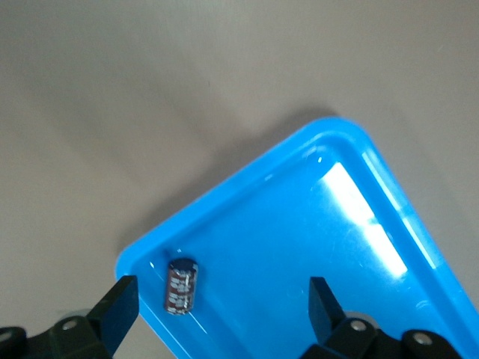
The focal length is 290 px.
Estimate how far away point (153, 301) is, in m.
0.286
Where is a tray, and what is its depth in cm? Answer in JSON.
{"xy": [300, 246], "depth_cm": 28.2}
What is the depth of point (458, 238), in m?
0.271
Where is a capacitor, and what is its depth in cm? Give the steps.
Pixel: (182, 286)
Edge pixels: (178, 314), (184, 258)
Span in pixels = √((184 − 178)² + (314 − 258)²) = 56 px
True span ≈ 5.2 cm
Depth = focal length × true span ÷ span in pixels = 290 × 5.2 ÷ 56 = 26.9 cm
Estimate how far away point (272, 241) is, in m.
0.284
